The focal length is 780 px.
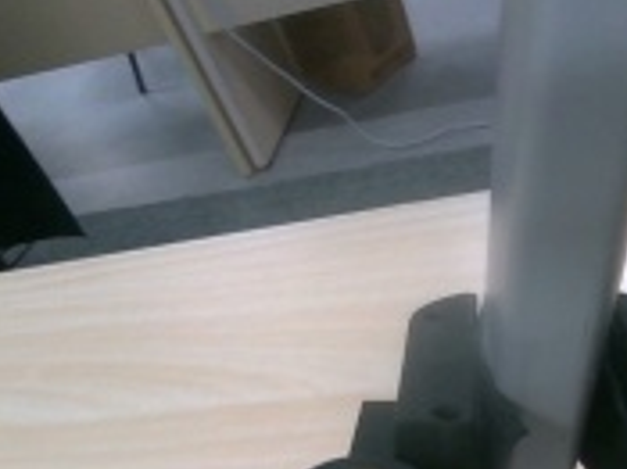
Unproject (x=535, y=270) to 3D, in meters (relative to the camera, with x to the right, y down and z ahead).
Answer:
(0.022, 0.003, 0.073)

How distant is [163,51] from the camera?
2.552 m

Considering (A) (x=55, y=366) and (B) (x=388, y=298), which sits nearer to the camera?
(B) (x=388, y=298)

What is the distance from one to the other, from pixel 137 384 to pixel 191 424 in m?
0.044

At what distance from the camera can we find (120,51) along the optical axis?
1741 mm

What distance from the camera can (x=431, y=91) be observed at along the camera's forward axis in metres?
1.843

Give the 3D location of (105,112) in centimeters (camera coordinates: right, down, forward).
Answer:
(-57.7, -34.1, 242.6)

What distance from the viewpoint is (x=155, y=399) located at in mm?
349

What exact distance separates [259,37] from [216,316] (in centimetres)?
151.5

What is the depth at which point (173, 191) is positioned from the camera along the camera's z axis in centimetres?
191.0

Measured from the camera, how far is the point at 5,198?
4.967 feet

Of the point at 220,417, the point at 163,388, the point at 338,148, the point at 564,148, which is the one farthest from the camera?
the point at 338,148

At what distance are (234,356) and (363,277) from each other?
67 millimetres

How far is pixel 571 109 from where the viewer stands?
2.47 inches

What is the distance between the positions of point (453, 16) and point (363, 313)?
192.9cm

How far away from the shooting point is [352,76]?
6.313ft

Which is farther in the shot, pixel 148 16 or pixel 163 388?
pixel 148 16

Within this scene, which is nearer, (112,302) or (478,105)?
(112,302)

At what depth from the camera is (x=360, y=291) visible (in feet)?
1.155

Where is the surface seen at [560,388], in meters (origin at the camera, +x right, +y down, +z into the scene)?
(0.027, 0.017, 0.081)

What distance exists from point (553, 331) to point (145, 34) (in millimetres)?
1709

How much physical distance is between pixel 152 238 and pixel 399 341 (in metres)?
1.512

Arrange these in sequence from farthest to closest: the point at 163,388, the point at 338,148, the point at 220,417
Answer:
the point at 338,148 → the point at 163,388 → the point at 220,417
